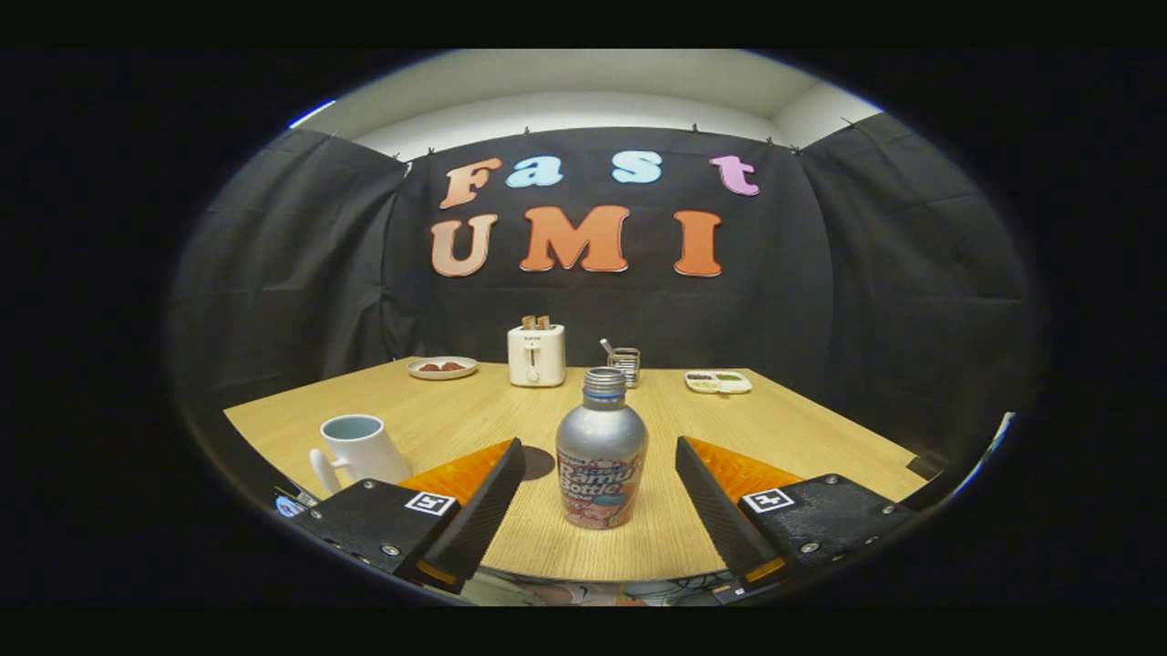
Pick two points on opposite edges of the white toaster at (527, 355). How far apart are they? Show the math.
Actual span ≈ 12.3 cm
Edge pixels: (507, 357), (564, 354)
Span in pixels = sqrt((564 - 507)^2 + (357 - 354)^2) = 57 px
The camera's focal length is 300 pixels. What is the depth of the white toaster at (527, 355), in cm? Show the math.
Distance = focal length * actual span / span in pixels = 300 * 12.3 / 57 = 64.7 cm
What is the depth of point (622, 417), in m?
0.183
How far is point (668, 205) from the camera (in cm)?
82.4
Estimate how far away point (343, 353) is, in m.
0.743
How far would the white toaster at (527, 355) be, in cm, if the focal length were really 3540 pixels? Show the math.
Distance = focal length * actual span / span in pixels = 3540 * 12.3 / 57 = 763.9 cm
